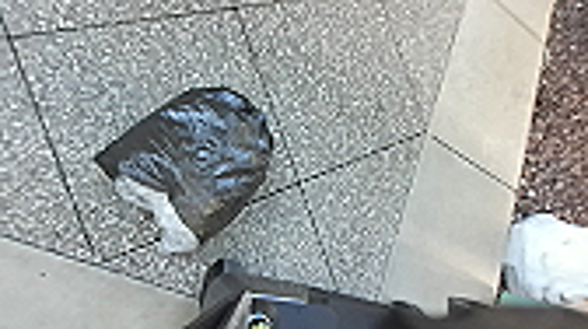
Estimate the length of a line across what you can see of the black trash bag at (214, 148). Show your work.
Actual size ~ 34.0 cm
Opposite edges: (141, 205), (261, 113)
Apparent size = sqrt((261 - 141)**2 + (205 - 113)**2) = 151 px
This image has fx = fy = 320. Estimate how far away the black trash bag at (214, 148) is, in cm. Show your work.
Depth = focal length * actual size / apparent size = 320 * 34.0 / 151 = 72.1 cm
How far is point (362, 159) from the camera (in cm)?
110.4
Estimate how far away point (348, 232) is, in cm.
104.3
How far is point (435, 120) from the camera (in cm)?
127.3
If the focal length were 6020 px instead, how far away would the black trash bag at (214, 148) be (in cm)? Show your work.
Depth = focal length * actual size / apparent size = 6020 * 34.0 / 151 = 1355.5 cm
